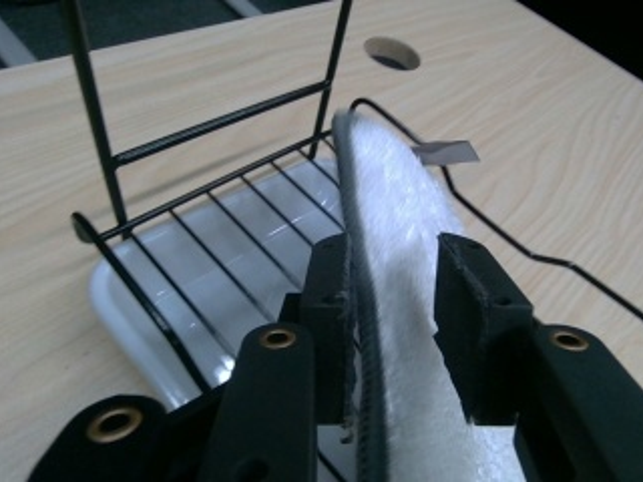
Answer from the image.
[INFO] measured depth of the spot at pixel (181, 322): 6.6 inches
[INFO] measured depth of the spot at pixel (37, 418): 6.2 inches
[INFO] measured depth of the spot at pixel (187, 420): 2.5 inches
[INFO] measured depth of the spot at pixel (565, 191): 11.7 inches
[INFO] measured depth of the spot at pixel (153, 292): 6.7 inches
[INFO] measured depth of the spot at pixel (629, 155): 13.6 inches
